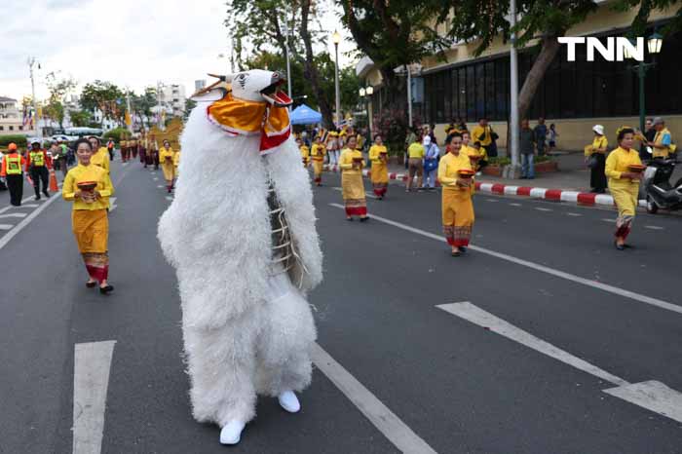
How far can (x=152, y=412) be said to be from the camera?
4.53 meters

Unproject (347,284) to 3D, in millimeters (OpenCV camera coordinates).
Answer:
(72, 655, 8109)

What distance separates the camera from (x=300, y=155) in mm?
4410

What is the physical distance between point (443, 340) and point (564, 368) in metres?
1.08

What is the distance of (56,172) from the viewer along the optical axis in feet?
131

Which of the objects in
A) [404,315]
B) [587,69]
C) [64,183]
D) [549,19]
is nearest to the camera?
[404,315]

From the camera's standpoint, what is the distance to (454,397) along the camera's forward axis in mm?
4664

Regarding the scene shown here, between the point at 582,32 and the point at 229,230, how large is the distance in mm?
28758

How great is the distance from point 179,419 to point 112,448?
0.47m

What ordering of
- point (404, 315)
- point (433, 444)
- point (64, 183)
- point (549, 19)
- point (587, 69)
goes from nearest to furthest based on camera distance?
1. point (433, 444)
2. point (404, 315)
3. point (64, 183)
4. point (549, 19)
5. point (587, 69)

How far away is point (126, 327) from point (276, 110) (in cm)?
339

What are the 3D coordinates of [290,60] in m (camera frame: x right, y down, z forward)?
(-4.01, -13.28, 57.41)

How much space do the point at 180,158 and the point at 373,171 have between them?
13206 millimetres

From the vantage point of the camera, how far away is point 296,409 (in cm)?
443

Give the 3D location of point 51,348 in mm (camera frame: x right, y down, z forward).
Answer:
(-2439, 1021, 6043)

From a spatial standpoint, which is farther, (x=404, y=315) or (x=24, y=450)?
(x=404, y=315)

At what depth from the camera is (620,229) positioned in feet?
32.5

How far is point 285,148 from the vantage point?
4199mm

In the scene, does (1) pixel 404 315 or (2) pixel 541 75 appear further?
(2) pixel 541 75

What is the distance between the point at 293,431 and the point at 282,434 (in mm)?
76

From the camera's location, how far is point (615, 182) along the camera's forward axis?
32.7ft

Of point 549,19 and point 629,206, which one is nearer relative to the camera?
point 629,206

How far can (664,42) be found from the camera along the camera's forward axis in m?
26.9
